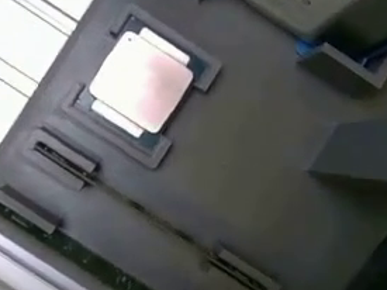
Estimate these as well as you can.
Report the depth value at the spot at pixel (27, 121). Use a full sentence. The range from the camera to the spot at pixel (27, 121) is 11.2 inches.
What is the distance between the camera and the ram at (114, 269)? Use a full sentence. The distance from the camera to the ram at (114, 269) is 11.2 inches.
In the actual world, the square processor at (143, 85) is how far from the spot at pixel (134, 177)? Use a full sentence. Taking depth into account, the square processor at (143, 85) and the spot at pixel (134, 177) are 1.9 inches apart.
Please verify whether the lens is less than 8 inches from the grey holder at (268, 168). no
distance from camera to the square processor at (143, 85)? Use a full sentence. The camera sees the square processor at (143, 85) at a depth of 11.0 inches.
